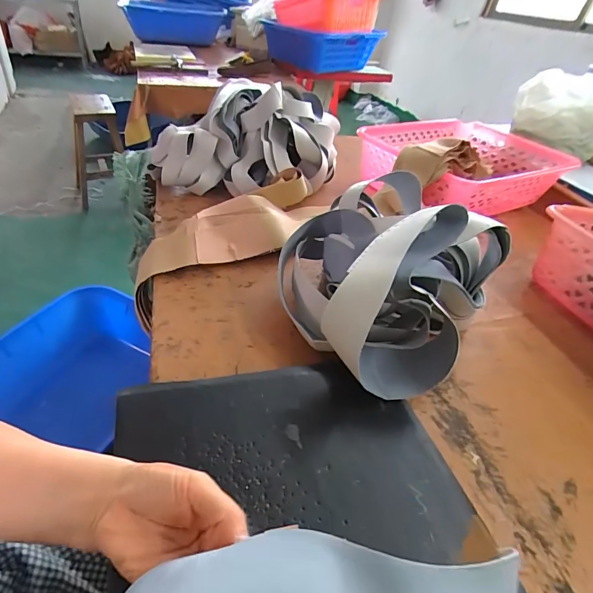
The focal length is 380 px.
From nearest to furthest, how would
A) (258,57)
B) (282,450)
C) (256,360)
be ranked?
(282,450) → (256,360) → (258,57)

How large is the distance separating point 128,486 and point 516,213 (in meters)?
0.976

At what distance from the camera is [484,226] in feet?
1.448

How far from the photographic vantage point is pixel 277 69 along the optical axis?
1602 millimetres

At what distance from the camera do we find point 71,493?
0.877 feet

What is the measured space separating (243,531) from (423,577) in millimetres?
103

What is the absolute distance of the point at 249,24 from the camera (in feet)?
5.676

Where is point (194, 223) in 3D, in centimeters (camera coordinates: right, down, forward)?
(-16.6, -11.8, 58.9)

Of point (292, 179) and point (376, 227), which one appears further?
point (292, 179)

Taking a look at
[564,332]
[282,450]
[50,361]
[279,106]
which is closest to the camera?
[282,450]

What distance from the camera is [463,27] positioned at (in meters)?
2.339

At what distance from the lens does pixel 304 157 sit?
2.593 feet

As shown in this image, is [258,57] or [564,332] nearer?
[564,332]

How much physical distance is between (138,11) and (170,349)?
197.9 cm

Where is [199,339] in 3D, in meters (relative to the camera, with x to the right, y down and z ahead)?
(-0.129, 0.056, 0.488)

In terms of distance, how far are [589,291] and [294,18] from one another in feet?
4.737

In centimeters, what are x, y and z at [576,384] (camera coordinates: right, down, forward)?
(35.5, 11.2, 54.3)

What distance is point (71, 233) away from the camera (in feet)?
5.285

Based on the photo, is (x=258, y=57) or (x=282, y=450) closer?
(x=282, y=450)

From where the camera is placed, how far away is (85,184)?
1.762 m

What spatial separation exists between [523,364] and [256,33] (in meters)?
1.866

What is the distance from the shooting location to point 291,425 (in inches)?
15.70

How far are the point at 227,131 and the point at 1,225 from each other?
4.887 feet
